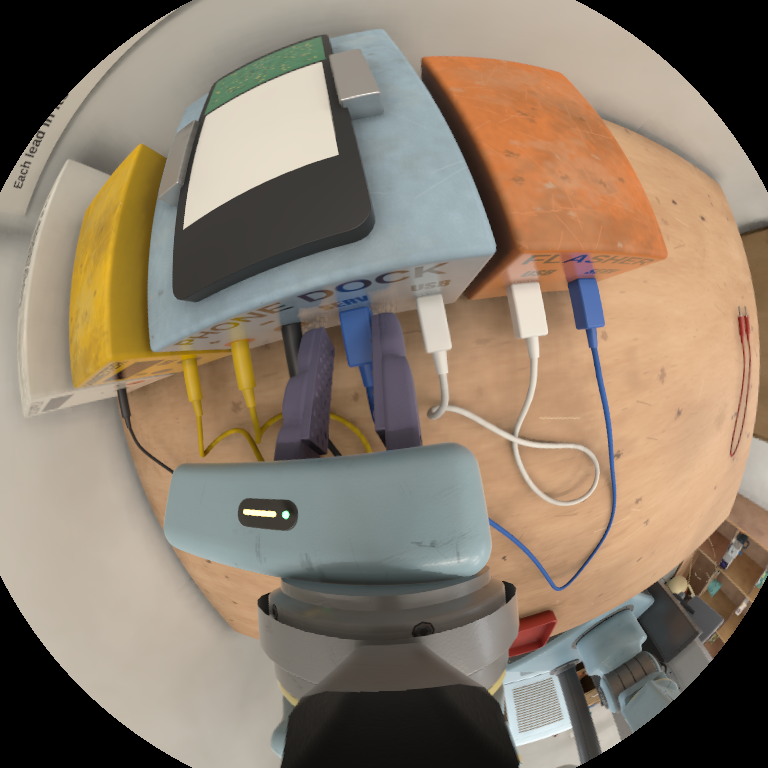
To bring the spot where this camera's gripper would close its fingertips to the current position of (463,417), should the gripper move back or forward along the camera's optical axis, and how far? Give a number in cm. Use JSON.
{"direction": "forward", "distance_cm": 3.7}

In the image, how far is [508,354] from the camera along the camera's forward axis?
0.14 m

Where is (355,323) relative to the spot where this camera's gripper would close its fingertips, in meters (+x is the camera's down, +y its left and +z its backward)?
(-0.001, 0.008, 0.005)

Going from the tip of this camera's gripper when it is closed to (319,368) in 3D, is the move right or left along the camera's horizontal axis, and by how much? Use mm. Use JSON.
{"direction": "left", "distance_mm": 21}

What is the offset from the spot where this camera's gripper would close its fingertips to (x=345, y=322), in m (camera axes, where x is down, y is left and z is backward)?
(-0.002, 0.012, 0.004)

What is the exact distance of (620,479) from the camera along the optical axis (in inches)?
5.61

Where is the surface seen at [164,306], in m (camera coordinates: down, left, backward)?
(-0.032, 0.091, -0.076)

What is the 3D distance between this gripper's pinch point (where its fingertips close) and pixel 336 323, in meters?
0.04

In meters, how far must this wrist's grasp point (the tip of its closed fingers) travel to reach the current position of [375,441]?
0.08

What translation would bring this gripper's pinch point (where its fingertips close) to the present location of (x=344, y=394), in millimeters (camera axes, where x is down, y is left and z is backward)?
(32, 20, -44)

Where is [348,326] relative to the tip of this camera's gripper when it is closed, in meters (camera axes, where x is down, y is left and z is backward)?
(0.000, 0.011, 0.004)

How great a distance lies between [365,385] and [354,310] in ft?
0.11

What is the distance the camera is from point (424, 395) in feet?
0.51

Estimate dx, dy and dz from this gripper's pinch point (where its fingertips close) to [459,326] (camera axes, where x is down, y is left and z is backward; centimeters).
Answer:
(-0.9, -4.9, -3.0)

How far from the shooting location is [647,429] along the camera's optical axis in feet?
0.44

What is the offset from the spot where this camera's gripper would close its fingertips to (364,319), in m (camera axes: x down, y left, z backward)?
(-0.003, 0.004, 0.006)

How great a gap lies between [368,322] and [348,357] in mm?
18

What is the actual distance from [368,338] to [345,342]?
1.1 centimetres

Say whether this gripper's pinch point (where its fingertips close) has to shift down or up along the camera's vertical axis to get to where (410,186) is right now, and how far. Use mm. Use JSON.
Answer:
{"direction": "up", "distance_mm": 33}

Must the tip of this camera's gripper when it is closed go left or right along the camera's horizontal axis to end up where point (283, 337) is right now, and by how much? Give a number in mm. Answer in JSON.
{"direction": "left", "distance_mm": 44}
